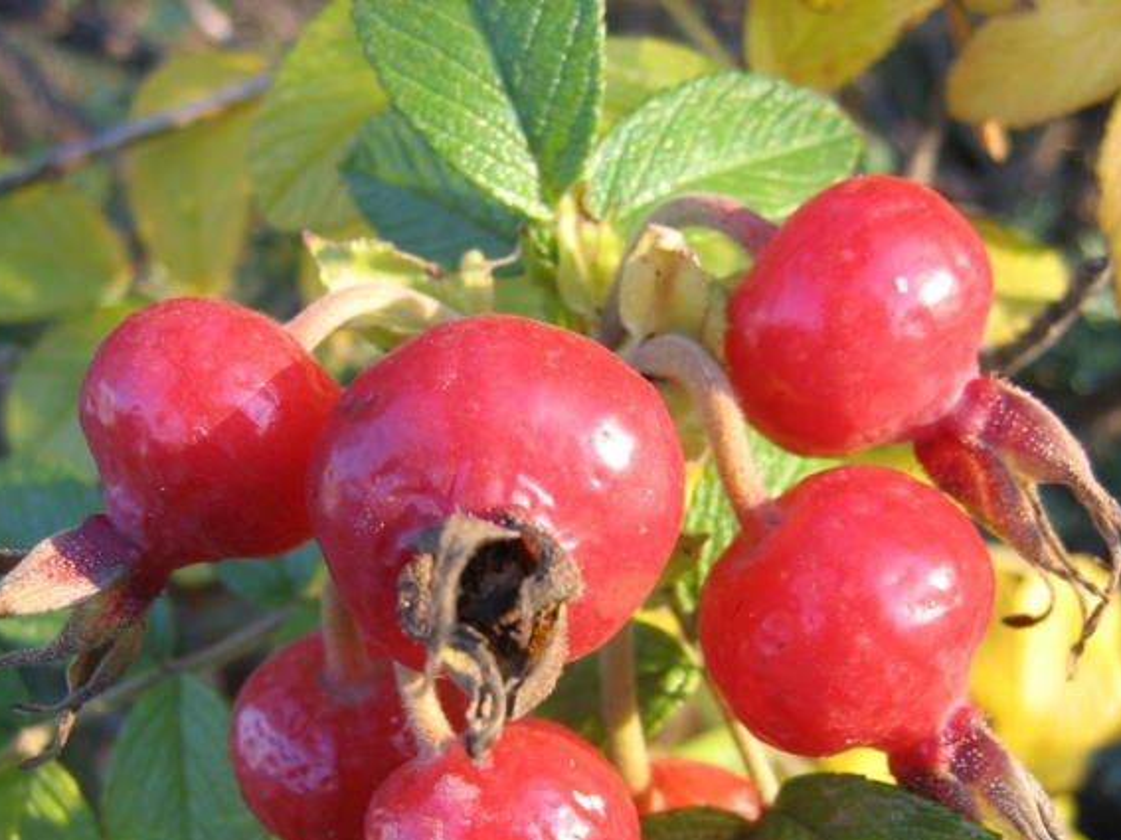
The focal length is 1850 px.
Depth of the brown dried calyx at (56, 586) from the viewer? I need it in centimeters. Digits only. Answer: 12.9
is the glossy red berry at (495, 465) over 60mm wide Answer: no
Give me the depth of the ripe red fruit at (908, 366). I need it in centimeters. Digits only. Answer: 13.7
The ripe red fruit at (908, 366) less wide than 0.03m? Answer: yes
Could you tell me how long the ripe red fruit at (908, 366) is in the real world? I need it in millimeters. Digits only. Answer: 36
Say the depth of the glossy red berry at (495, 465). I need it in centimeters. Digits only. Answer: 11.8
